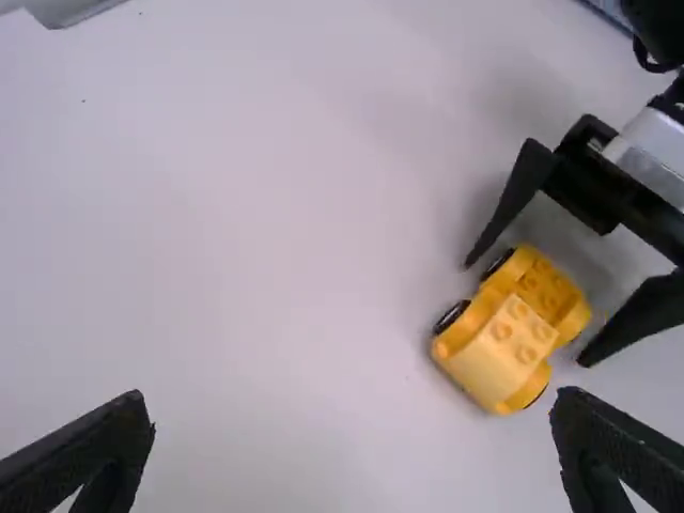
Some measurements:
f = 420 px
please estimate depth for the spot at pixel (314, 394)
~217 millimetres.
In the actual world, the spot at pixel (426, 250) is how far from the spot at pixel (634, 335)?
~120 millimetres.
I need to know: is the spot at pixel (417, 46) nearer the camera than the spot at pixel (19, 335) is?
No.
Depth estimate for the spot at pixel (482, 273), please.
~265 millimetres.
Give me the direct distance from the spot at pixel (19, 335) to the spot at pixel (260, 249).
~123 millimetres.
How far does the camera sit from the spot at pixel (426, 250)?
~263 millimetres.
